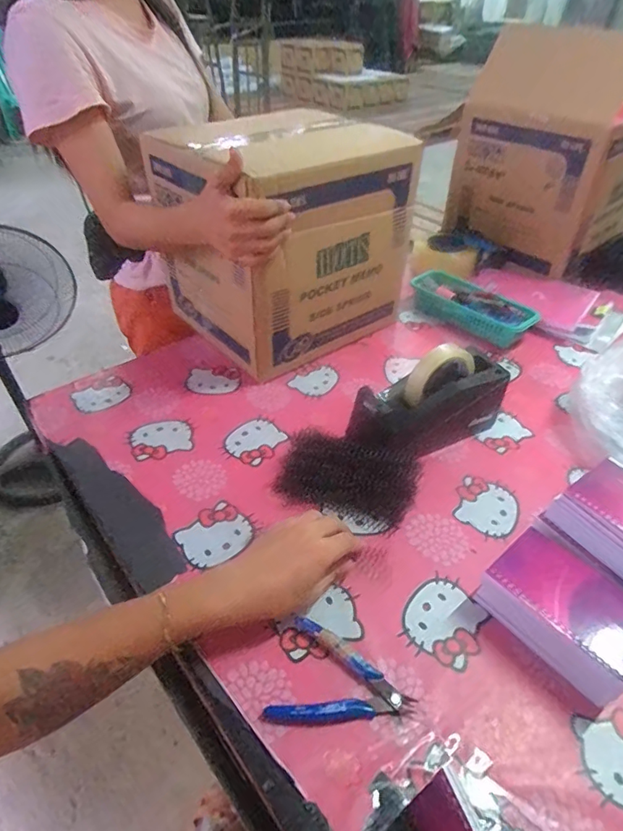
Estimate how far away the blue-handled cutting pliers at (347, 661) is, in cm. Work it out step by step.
Edges: (265, 707), (412, 707)
Real size across the view: about 12.7 cm
Size in the image = 412 - 265 = 147 px
Focal length: about 490 px
Distance from the camera = focal length * real size / size in the image = 490 * 12.7 / 147 = 42.3 cm
